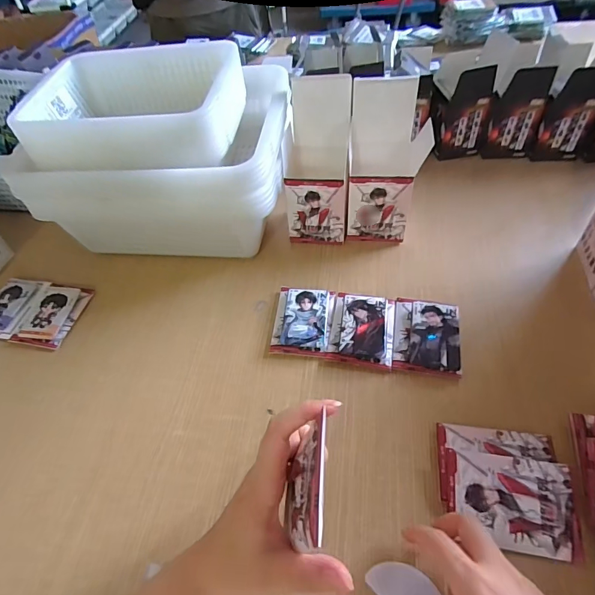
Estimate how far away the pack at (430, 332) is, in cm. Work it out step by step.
Endpoints: (426, 301), (426, 371)
True size ≈ 8.2 cm
Size in the image = 371 − 301 = 70 px
Focal length ≈ 400 px
Depth = focal length × true size / size in the image = 400 × 8.2 / 70 = 46.9 cm
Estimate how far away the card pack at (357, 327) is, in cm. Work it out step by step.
Endpoints: (360, 294), (360, 365)
True size ≈ 8.4 cm
Size in the image = 365 − 294 = 71 px
Depth = focal length × true size / size in the image = 400 × 8.4 / 71 = 47.3 cm
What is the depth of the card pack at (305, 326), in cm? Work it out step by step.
Endpoints: (306, 289), (297, 354)
True size ≈ 8.2 cm
Size in the image = √((306 − 297)² + (354 − 289)²) = 66 px
Depth = focal length × true size / size in the image = 400 × 8.2 / 66 = 49.7 cm
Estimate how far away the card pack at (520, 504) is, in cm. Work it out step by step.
Endpoints: (453, 507), (574, 507)
True size ≈ 10.2 cm
Size in the image = 574 − 453 = 121 px
Depth = focal length × true size / size in the image = 400 × 10.2 / 121 = 33.7 cm
